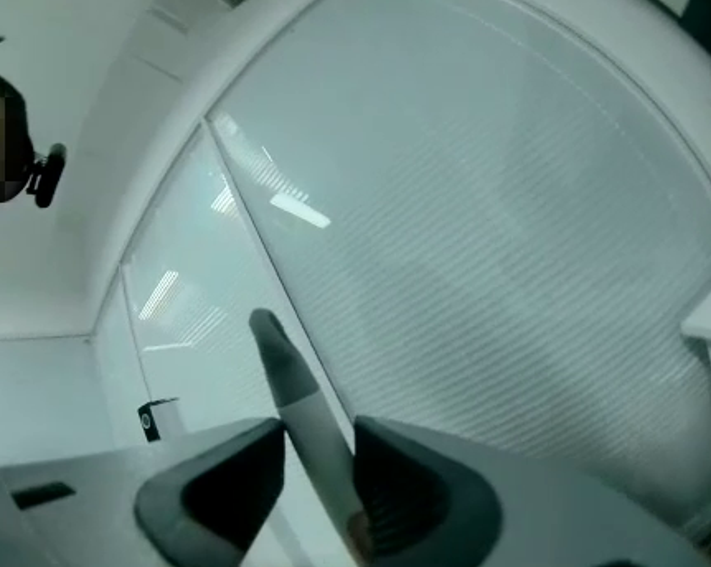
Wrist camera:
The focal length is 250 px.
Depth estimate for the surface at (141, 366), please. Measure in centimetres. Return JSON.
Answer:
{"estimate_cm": 109.1}
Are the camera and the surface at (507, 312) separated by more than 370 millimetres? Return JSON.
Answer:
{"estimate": true}
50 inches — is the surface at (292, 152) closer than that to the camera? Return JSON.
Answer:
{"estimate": true}
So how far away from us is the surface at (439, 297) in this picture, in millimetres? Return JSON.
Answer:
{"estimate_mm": 551}
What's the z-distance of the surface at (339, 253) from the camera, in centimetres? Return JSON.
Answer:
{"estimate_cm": 65.4}
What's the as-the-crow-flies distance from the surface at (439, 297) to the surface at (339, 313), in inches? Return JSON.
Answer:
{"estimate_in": 10.1}
